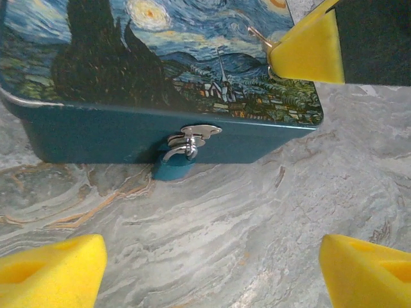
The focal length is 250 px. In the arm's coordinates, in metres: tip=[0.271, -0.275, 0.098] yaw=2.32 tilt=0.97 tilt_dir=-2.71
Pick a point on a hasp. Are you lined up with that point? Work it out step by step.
Hasp: pixel (196, 132)
Where the gripper would land, going straight down: (159, 260)
Error right in the image ≈ -0.001 m
Error up in the image ≈ 0.059 m
Image right, in the arm's axes = (cos(yaw), sin(yaw)) = (cos(2.32), sin(2.32)) = (-0.681, 0.732)
Image up, in the arm's axes = (-sin(yaw), cos(yaw)) = (-0.732, -0.681)
Move = error right × image right + error up × image up = -0.001 × (-0.681, 0.732) + 0.059 × (-0.732, -0.681) = (-0.043, -0.041) m
Goal = tip + move = (0.271, -0.275) + (-0.043, -0.041) = (0.228, -0.316) m
Length of the move = √((-0.043)² + (-0.041)²) = 0.059 m
Lined up (within 0.02 m)? 0.059 ≥ 0.02, so no
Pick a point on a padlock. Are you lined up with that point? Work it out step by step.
Padlock: pixel (172, 168)
Where the gripper would land, going straight down: (159, 260)
Error right in the image ≈ -0.002 m
Error up in the image ≈ 0.054 m
Image right, in the arm's axes = (cos(yaw), sin(yaw)) = (cos(2.32), sin(2.32)) = (-0.681, 0.732)
Image up, in the arm's axes = (-sin(yaw), cos(yaw)) = (-0.732, -0.681)
Move = error right × image right + error up × image up = -0.002 × (-0.681, 0.732) + 0.054 × (-0.732, -0.681) = (-0.038, -0.038) m
Goal = tip + move = (0.271, -0.275) + (-0.038, -0.038) = (0.233, -0.313) m
Length of the move = √((-0.038)² + (-0.038)²) = 0.054 m
Lined up (within 0.02 m)? 0.054 ≥ 0.02, so no
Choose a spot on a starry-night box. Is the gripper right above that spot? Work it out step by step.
Starry-night box: pixel (160, 57)
Where the gripper would land, going straight down: (159, 260)
Error right in the image ≈ -0.026 m
Error up in the image ≈ 0.088 m
Image right, in the arm's axes = (cos(yaw), sin(yaw)) = (cos(2.32), sin(2.32)) = (-0.681, 0.732)
Image up, in the arm's axes = (-sin(yaw), cos(yaw)) = (-0.732, -0.681)
Move = error right × image right + error up × image up = -0.026 × (-0.681, 0.732) + 0.088 × (-0.732, -0.681) = (-0.047, -0.079) m
Goal = tip + move = (0.271, -0.275) + (-0.047, -0.079) = (0.224, -0.354) m
Length of the move = √((-0.047)² + (-0.079)²) = 0.092 m
Lined up (within 0.02 m)? 0.092 ≥ 0.02, so no
